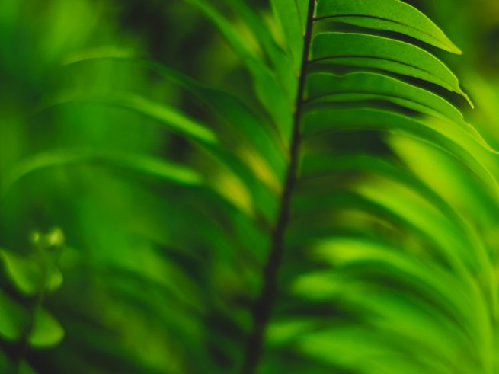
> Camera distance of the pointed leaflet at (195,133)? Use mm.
I'd estimate 250 mm.
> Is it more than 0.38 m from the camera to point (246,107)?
no
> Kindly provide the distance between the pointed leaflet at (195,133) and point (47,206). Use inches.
About 4.2 in, straight-line.
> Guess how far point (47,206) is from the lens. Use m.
It's about 0.338 m away.
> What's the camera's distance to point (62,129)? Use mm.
350 mm.
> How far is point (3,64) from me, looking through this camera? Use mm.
It's roughly 364 mm from the lens.
